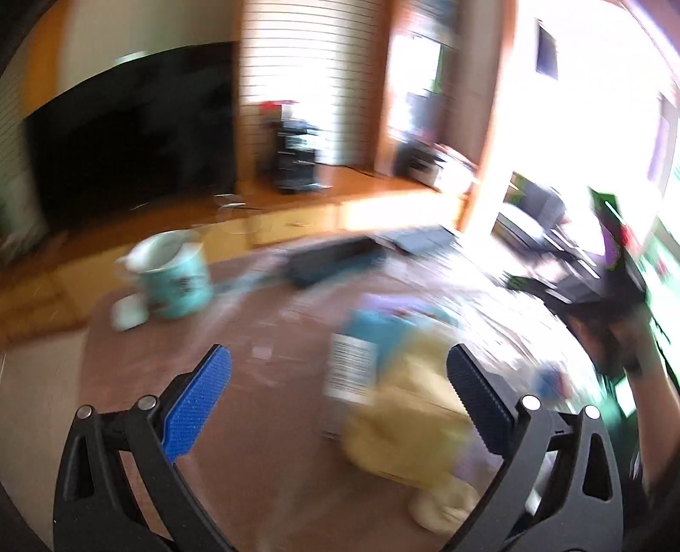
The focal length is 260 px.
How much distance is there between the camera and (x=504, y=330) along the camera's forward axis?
30.9 cm

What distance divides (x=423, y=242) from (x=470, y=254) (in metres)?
0.098

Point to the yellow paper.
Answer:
[404,416]

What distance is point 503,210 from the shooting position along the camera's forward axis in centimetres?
203.0

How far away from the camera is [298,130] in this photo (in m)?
1.103

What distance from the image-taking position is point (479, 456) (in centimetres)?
18.4

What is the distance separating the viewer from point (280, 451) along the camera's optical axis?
0.616ft

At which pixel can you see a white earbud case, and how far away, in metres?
(128, 312), 0.256 metres

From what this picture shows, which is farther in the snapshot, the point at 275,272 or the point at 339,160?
the point at 339,160

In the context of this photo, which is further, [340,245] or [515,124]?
[515,124]

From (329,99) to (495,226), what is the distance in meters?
1.798

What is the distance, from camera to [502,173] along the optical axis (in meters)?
1.526

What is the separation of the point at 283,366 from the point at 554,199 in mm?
2295

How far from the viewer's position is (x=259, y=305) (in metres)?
0.313

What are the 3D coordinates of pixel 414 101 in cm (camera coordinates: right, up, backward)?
(50.6, 116.4, -138.7)

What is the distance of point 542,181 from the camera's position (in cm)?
189.0

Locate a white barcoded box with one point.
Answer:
(351, 370)

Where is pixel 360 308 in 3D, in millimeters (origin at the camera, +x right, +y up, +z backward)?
(28, -38, -326)

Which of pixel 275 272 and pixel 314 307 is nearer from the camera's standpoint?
pixel 314 307

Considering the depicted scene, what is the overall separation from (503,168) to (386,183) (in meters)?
0.942
